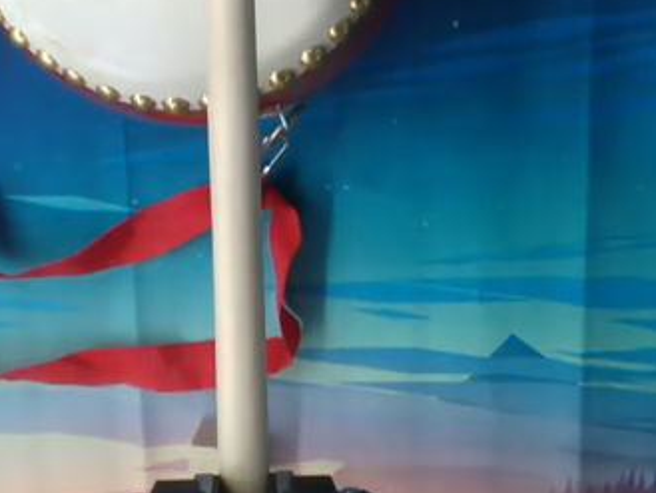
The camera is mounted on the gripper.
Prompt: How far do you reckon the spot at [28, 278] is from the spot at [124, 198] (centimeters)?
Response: 6.5

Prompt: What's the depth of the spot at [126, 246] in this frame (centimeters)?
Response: 43.3

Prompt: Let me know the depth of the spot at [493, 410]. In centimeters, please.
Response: 45.5

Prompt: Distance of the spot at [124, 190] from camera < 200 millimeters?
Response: No

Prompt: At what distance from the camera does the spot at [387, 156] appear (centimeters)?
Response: 42.5

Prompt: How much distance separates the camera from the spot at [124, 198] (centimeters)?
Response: 43.0

